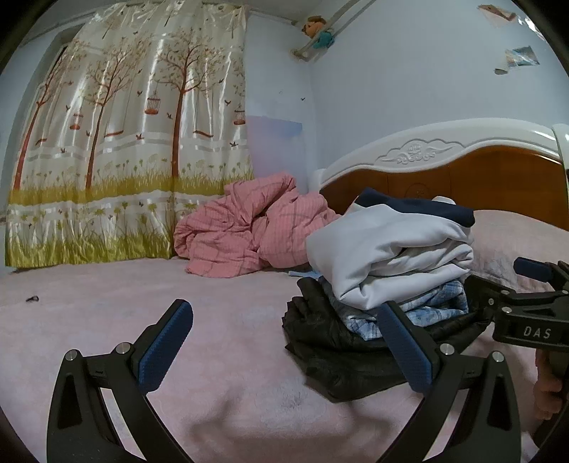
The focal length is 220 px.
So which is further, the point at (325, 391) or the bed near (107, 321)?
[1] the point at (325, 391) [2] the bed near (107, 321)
2
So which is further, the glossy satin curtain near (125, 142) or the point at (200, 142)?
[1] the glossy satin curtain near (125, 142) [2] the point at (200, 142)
2
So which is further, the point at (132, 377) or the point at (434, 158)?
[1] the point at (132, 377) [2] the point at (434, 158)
2
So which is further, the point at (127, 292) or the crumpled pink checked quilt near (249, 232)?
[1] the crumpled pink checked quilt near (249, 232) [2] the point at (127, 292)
1
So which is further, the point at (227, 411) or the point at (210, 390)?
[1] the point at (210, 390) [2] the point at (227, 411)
1
